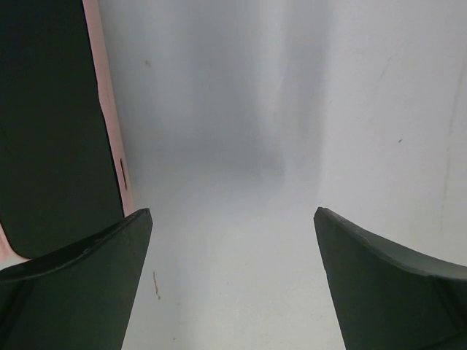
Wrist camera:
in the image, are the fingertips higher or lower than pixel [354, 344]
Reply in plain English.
In the image, the fingertips appear higher than pixel [354, 344].
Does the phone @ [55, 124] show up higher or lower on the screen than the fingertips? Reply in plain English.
The phone @ [55, 124] is higher in the shot.
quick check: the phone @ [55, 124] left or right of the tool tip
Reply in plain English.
Left!
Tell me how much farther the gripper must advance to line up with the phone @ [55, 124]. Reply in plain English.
3.0 cm along the approach axis.
